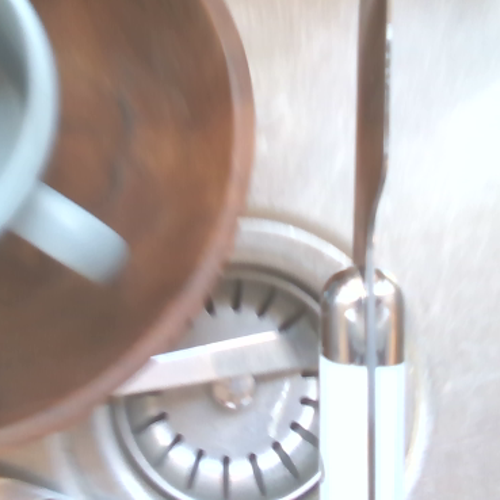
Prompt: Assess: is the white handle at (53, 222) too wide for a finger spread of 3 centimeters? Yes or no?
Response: no

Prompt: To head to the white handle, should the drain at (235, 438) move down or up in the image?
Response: up

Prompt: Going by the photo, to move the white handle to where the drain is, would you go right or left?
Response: right

